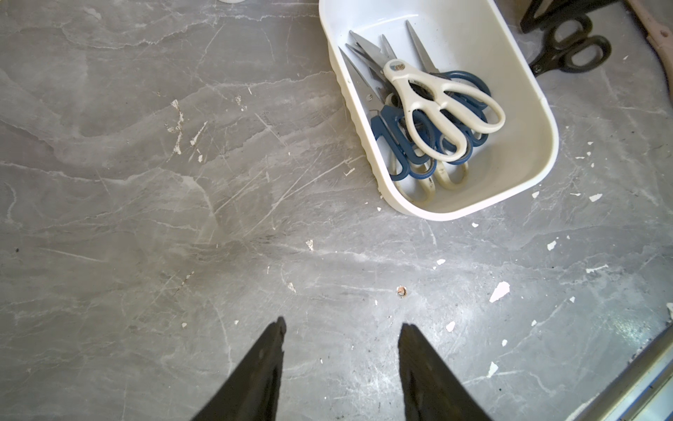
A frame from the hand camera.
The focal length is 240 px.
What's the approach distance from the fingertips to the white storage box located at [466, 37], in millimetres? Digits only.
254

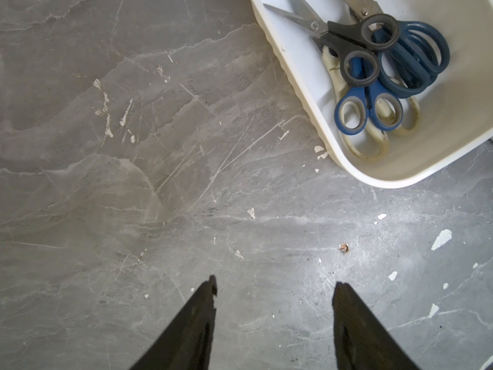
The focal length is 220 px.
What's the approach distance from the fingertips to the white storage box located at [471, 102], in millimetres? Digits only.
139

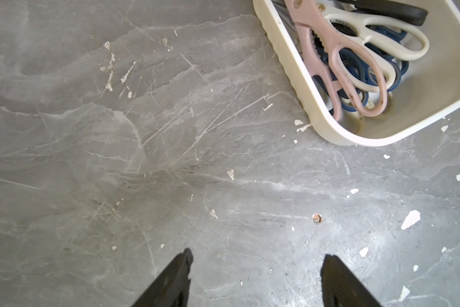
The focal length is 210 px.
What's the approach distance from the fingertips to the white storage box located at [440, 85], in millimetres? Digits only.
152

